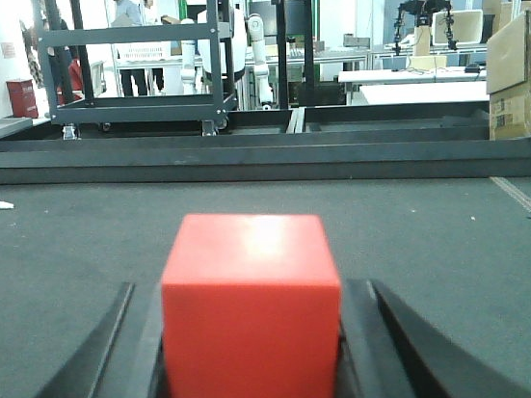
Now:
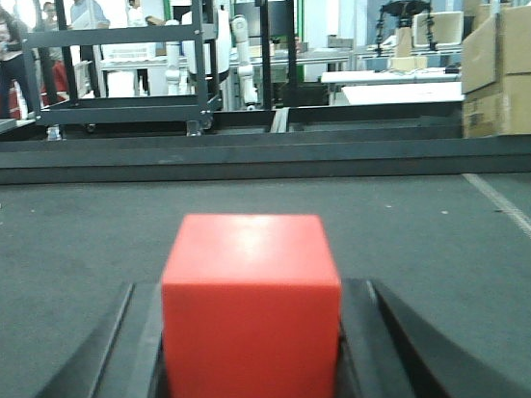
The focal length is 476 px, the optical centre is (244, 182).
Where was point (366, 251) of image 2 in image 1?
[391, 258]
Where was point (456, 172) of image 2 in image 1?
[483, 175]
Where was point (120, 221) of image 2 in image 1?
[135, 223]
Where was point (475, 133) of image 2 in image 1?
[502, 134]
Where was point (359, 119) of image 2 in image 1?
[378, 120]
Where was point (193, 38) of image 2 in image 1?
[208, 36]
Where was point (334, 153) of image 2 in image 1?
[355, 155]
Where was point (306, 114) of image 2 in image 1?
[323, 113]
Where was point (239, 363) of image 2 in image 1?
moved
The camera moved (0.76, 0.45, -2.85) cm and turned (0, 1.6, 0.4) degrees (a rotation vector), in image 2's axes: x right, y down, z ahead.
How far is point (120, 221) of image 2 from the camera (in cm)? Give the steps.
Match in image 1: (135, 223)
Lens distortion: small
Without the rotation = (135, 223) rotated by (0, -1.6, -0.4) degrees = (121, 224)
Parallax in y = 224 - 221 = 3 px, too small to triangulate
Depth ~ 88.9 cm
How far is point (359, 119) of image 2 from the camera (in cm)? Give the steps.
Match in image 1: (378, 120)
Lens distortion: small
Without the rotation = (378, 120) rotated by (0, -1.6, -0.4) degrees = (363, 120)
Parallax in x = 363 - 359 = 4 px, too small to triangulate
Depth ~ 197.4 cm
